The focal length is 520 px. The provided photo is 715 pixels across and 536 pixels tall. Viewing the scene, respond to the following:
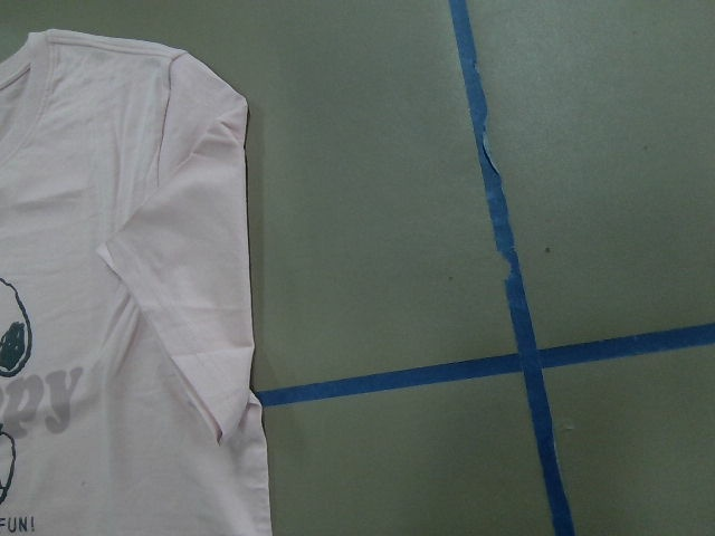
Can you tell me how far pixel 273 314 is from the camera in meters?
0.330

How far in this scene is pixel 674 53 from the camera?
281 millimetres

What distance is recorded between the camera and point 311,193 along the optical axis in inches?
13.15

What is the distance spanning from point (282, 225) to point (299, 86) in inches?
3.74

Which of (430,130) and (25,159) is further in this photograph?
(25,159)

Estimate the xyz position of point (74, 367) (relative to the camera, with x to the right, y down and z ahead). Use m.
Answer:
(-0.203, 0.072, 0.368)

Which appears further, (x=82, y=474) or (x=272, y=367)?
(x=82, y=474)

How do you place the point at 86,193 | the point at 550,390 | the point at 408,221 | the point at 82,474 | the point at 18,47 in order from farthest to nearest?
the point at 18,47 → the point at 86,193 → the point at 82,474 → the point at 408,221 → the point at 550,390

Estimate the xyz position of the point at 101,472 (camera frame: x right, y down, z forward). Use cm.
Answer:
(-17.5, 14.0, 34.9)

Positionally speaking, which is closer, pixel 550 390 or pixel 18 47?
pixel 550 390

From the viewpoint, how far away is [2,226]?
0.406 m

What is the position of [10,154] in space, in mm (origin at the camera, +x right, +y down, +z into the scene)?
(-280, -90, 414)

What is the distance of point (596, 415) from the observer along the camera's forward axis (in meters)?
0.269

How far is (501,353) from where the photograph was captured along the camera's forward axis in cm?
28.6

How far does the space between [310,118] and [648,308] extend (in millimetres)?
231

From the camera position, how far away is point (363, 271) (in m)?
0.316

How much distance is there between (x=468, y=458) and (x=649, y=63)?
0.240 meters

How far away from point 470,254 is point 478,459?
0.114 m

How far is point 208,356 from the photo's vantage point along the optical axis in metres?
0.326

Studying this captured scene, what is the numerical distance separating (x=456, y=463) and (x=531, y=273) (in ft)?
0.373

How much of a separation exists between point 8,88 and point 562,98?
1.410ft

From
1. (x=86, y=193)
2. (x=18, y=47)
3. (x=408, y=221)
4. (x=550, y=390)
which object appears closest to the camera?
(x=550, y=390)

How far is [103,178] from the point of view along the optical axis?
384 millimetres
